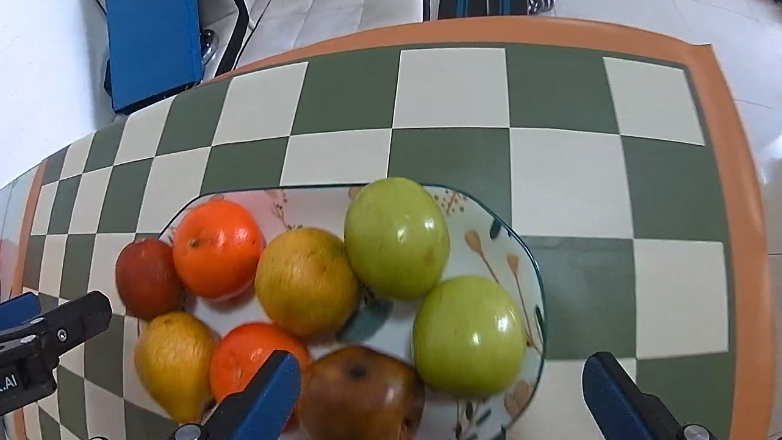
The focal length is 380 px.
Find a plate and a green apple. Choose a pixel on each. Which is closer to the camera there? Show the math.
Plate: pixel (454, 429), depth ≈ 18.4 cm
Green apple: pixel (468, 333), depth ≈ 15.6 cm
Depths: 15.6 < 18.4
Closer: green apple
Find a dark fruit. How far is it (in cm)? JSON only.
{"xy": [146, 278], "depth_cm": 17.5}
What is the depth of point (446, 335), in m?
0.157
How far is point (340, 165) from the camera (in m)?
0.244
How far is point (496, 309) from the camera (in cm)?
16.1
